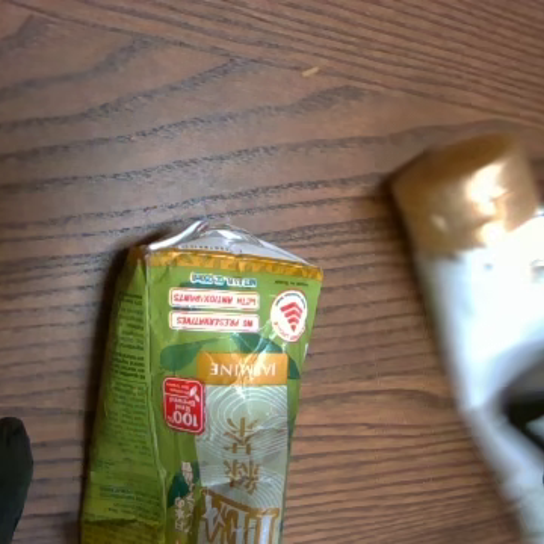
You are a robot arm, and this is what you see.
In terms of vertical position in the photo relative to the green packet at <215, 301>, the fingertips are further down.
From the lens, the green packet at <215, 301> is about 13.1 cm away.
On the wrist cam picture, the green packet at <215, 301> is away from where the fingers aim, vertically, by 0.8 cm up.
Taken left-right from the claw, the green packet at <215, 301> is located 1.7 cm to the left.
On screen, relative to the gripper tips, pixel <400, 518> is lower.
